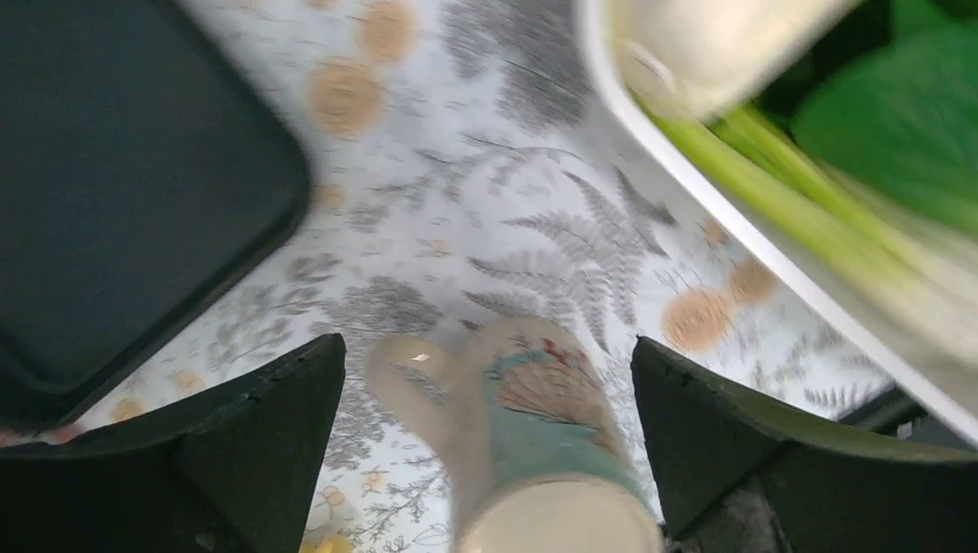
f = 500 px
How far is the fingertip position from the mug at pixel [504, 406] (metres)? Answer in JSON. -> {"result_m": 0.066}
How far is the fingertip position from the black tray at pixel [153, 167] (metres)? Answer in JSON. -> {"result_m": 0.228}
